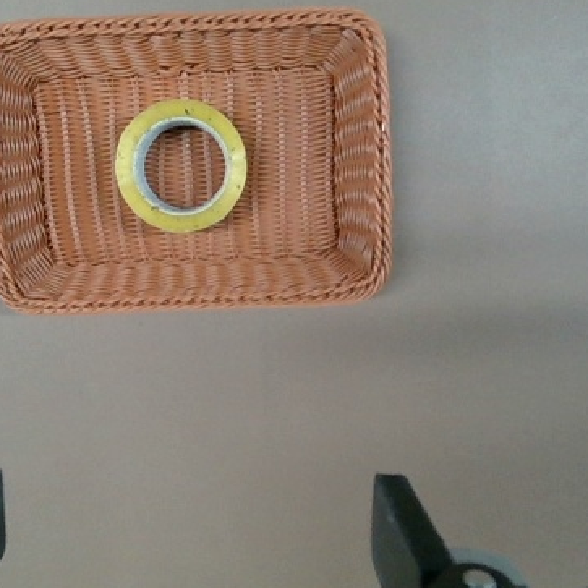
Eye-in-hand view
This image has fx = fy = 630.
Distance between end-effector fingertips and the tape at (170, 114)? The tape at (170, 114) is 42.0 centimetres away.
